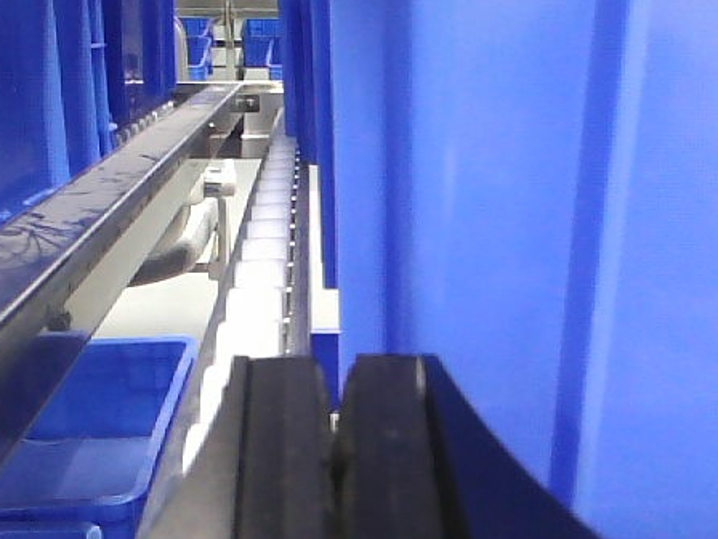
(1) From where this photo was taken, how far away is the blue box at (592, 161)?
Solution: About 16.4 centimetres
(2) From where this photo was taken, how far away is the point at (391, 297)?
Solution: About 19.1 centimetres
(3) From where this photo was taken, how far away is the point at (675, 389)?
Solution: About 19.0 centimetres
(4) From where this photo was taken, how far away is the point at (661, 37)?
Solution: About 15.1 centimetres
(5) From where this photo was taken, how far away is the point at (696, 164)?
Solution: About 16.4 centimetres
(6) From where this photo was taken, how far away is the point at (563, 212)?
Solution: About 17.1 centimetres
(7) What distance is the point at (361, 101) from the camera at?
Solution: About 17.2 centimetres
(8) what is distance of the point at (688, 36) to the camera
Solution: About 15.1 centimetres
